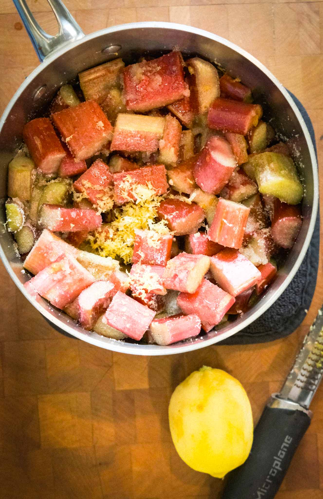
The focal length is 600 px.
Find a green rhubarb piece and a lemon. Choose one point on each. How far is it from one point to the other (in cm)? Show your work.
Green rhubarb piece: at (277, 177), depth ≈ 40.7 cm
Lemon: at (211, 422), depth ≈ 44.3 cm
Difference across the image ≈ 18.3 cm
Depth difference = 44.3 − 40.7 = 3.6 cm
Total distance = √(difference across the image² + depth difference²) = √(18.3² + 3.6²) = 18.7 cm
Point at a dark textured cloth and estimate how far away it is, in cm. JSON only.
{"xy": [292, 293], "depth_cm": 46.4}
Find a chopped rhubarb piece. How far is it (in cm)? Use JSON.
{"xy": [61, 281], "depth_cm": 40.5}
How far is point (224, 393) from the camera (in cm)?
45.0
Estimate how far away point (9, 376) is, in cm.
48.1
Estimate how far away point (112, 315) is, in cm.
40.3
